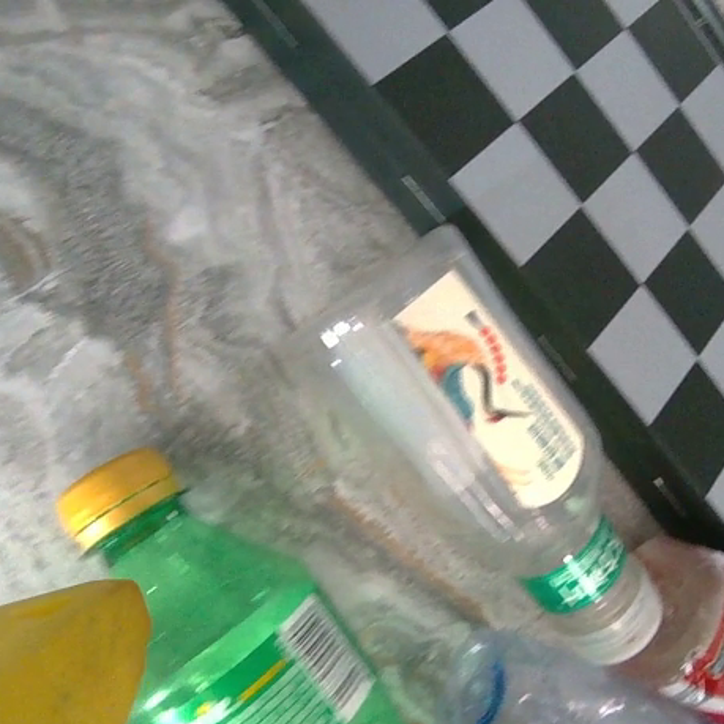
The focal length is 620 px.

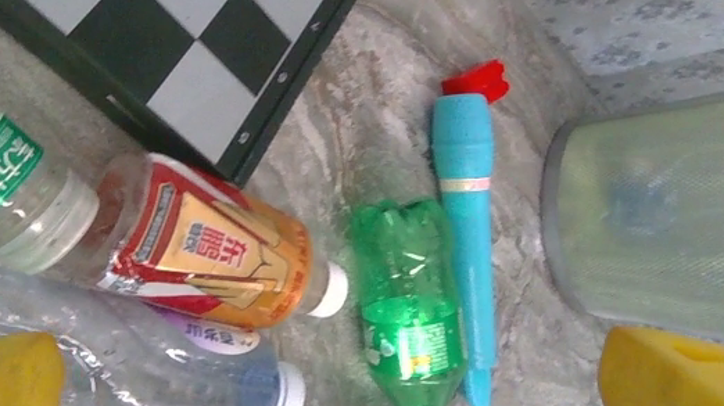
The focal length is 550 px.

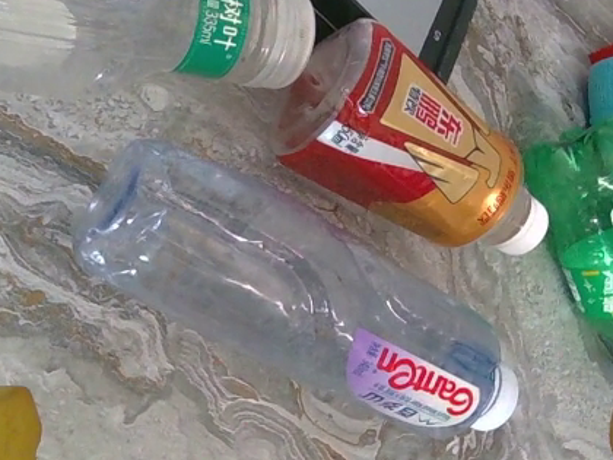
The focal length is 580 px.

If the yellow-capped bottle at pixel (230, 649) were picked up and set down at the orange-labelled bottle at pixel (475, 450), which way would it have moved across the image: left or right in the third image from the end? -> Right.
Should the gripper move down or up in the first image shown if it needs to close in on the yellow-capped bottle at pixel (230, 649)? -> Down.
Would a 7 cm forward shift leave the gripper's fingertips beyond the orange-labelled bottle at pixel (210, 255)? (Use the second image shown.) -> No.
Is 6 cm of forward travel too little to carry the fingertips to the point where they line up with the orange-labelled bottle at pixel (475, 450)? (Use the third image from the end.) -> Yes.
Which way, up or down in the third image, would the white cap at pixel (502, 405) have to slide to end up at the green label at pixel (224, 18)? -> Up.
